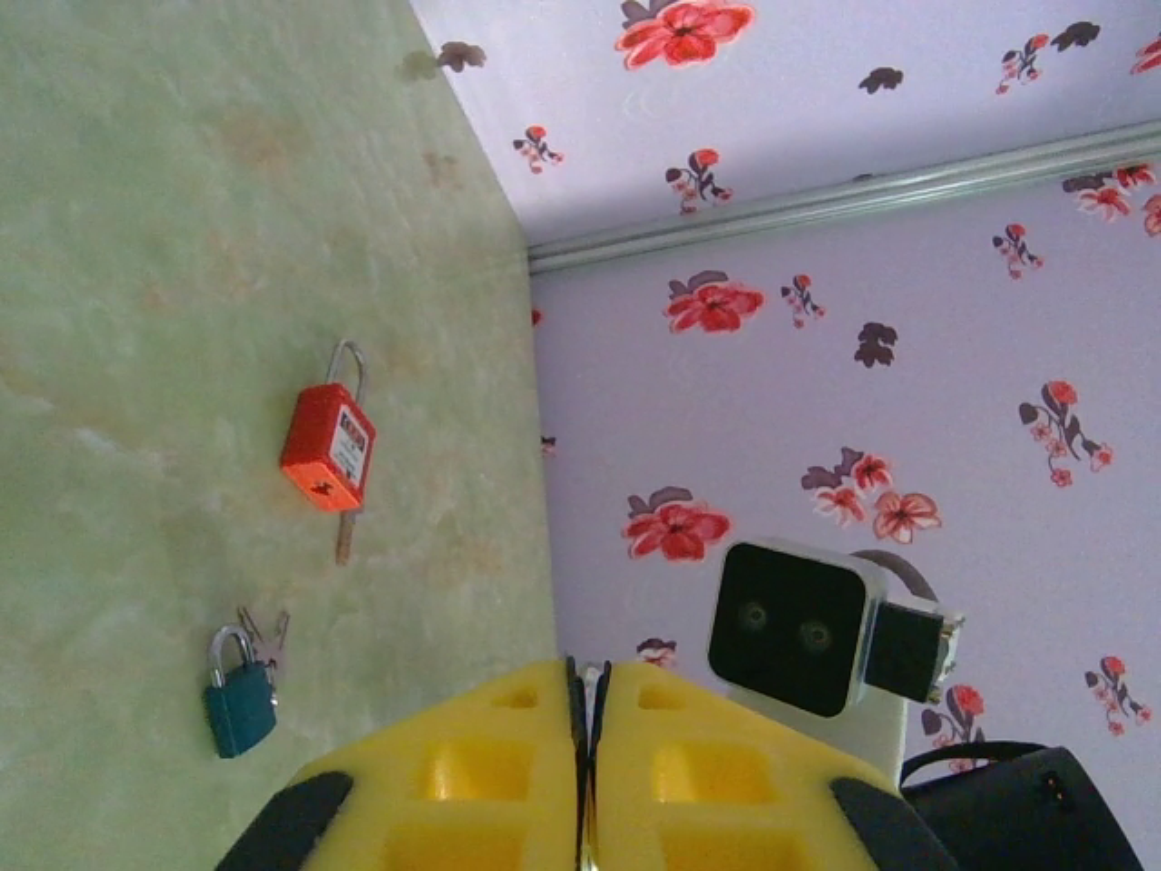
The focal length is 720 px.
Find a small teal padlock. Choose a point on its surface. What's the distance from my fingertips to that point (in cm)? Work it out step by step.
Where the fingertips would meet: at (588, 658), depth ~ 9.5 cm
Small teal padlock: at (240, 697), depth ~ 24.5 cm
Forward = object depth - fingertip depth = 24.5 - 9.5 = 15.0 cm
Right of the fingertips ~ -11.9 cm
Down from the fingertips ~ 6.1 cm
Straight-line distance = sqrt(forward**2 + right**2 + down**2) = sqrt(15.0**2 + (-11.9)**2 + 6.1**2) = 20.1 cm
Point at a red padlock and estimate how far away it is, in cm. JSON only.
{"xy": [332, 434], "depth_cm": 31.3}
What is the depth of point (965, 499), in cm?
74.9
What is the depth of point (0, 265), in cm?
19.2
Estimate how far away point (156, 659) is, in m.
0.223
